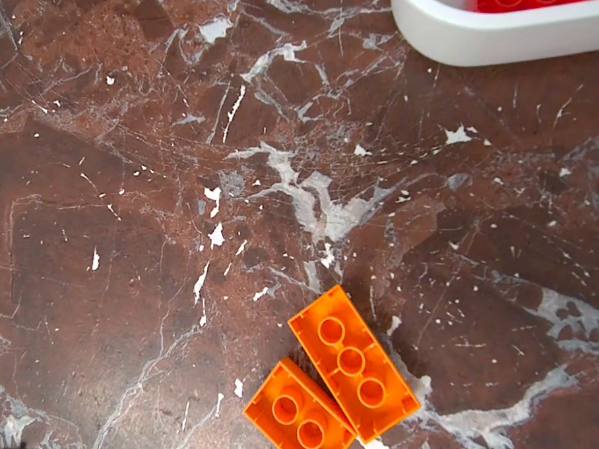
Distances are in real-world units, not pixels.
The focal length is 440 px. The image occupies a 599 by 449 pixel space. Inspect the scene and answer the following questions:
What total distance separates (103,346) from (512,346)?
0.23m

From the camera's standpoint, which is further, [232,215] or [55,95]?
[55,95]

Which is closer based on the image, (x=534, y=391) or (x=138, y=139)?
(x=534, y=391)

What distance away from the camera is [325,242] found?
25.3 cm

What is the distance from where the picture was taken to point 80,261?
0.895 feet

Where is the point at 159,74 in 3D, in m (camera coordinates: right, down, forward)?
(-0.092, -0.091, 0.279)

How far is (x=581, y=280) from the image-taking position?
235mm

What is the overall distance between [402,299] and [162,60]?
0.659 ft

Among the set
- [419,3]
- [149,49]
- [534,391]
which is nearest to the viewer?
[419,3]

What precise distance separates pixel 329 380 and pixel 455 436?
67 mm

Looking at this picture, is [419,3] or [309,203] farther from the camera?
[309,203]

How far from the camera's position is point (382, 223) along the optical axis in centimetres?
25.0

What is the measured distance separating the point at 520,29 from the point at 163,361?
0.23 meters

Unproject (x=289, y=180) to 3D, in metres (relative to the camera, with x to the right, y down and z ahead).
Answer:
(-0.008, -0.024, 0.260)

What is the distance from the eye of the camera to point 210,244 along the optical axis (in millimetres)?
262

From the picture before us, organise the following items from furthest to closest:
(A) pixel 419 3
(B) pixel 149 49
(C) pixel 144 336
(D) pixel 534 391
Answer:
(B) pixel 149 49 > (C) pixel 144 336 > (D) pixel 534 391 > (A) pixel 419 3

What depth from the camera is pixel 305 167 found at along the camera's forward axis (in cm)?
26.0

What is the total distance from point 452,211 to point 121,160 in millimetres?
200

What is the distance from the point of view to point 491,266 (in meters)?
0.24

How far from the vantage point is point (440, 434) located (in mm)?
235

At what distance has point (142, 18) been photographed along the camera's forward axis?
0.29 metres

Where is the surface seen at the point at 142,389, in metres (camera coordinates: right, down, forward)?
(-0.095, 0.092, 0.258)

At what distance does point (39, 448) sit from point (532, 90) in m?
0.34
